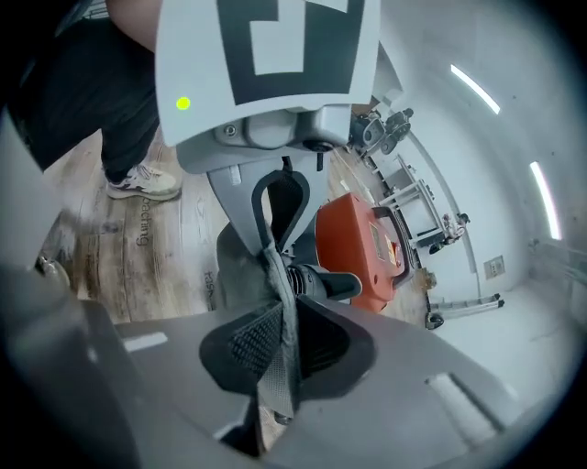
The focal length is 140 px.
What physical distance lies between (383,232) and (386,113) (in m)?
5.037

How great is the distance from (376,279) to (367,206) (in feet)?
0.424

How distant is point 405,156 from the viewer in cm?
295.8

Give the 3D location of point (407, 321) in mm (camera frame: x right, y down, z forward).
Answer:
(1490, 1227, 1304)

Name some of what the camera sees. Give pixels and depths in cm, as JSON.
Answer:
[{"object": "black inlet", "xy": [320, 281], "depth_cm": 15.3}]

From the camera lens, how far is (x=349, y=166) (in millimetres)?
1864

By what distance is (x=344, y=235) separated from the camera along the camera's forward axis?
0.183 meters

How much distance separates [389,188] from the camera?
3.534m

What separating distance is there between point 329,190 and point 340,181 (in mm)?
352

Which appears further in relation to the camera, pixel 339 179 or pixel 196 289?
pixel 339 179

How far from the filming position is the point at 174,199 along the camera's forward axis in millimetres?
397

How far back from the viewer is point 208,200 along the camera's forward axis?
480mm

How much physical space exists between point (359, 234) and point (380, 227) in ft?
0.376

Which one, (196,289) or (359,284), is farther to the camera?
(196,289)

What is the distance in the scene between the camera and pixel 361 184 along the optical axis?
1842 mm

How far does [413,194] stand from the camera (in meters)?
2.630

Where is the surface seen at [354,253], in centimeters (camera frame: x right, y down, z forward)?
(7.9, 3.4, 17.0)

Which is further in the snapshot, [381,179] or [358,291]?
[381,179]
